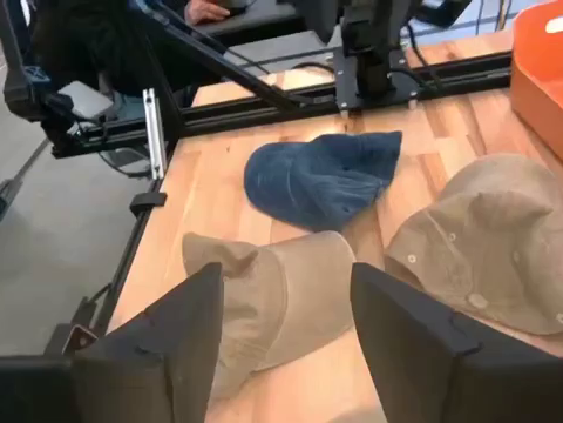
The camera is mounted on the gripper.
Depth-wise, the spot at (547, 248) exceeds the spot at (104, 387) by 12 inches.
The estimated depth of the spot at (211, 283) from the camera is 3 inches.
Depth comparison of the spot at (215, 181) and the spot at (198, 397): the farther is the spot at (215, 181).
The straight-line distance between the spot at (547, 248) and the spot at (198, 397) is 14 inches.
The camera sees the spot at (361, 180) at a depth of 20 inches.
